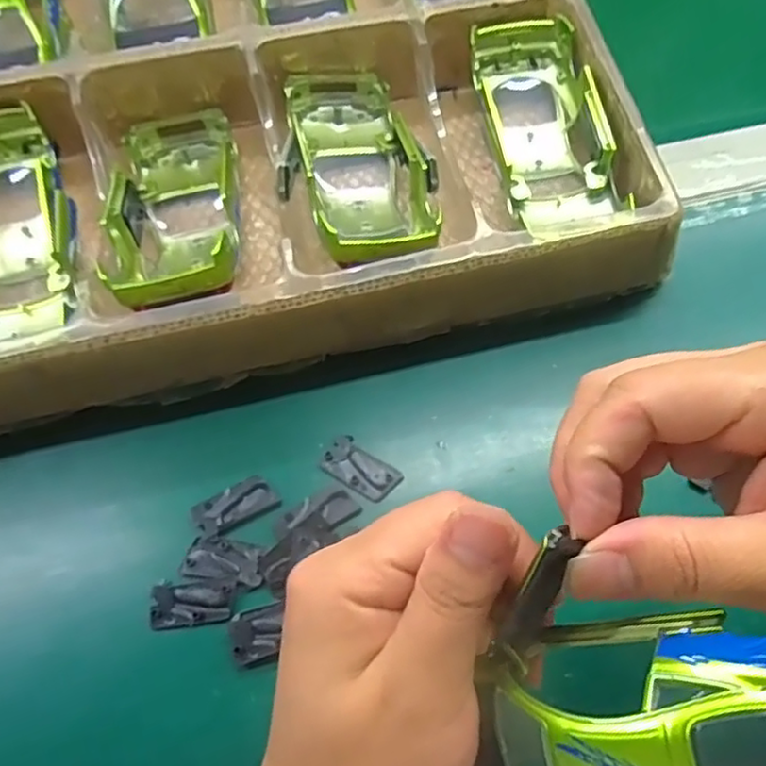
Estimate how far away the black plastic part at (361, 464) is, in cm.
28.6
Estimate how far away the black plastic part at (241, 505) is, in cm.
27.7
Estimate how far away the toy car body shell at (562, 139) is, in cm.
32.7
